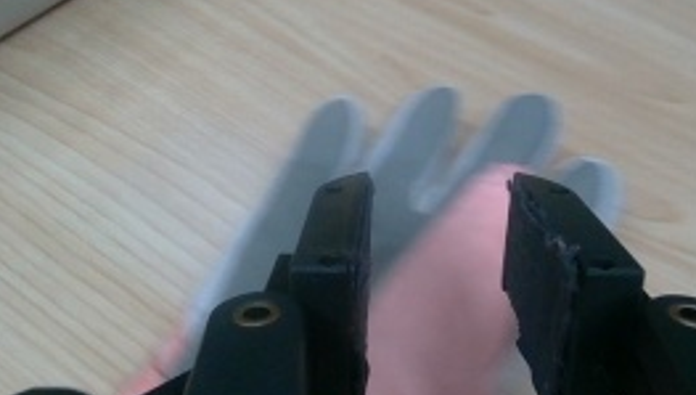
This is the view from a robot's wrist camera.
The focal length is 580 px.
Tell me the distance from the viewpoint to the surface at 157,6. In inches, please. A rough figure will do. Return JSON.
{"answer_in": 11}
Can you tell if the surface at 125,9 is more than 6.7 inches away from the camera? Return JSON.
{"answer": true}
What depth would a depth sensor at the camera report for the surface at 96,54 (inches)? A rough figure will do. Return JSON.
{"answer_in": 10}
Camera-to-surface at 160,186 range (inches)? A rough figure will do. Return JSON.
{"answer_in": 9}
